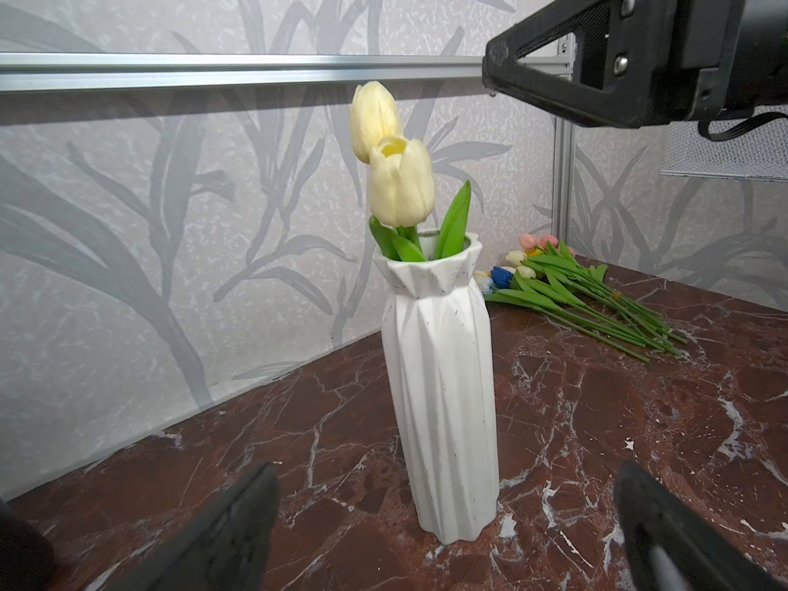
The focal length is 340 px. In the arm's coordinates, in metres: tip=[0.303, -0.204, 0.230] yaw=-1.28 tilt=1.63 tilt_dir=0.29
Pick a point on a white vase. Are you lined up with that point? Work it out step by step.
White vase: pixel (435, 330)
Where the gripper would land if lowered straight down: below the picture
Error right in the picture ~ -0.007 m
Error up in the picture ~ 0.120 m
Picture right, in the arm's axes = (cos(yaw), sin(yaw)) = (cos(-1.28), sin(-1.28)) = (0.287, -0.958)
Picture up, in the arm's axes = (-sin(yaw), cos(yaw)) = (0.958, 0.287)
Move = error right * picture right + error up * picture up = -0.007 * (0.287, -0.958) + 0.120 * (0.958, 0.287) = (0.113, 0.041) m
Target = tip + move = (0.303, -0.204) + (0.113, 0.041) = (0.416, -0.163) m
Length of the move = sqrt(0.113**2 + 0.041**2) = 0.120 m
Lined up (within 0.02 m)? 0.120 >= 0.02, so no
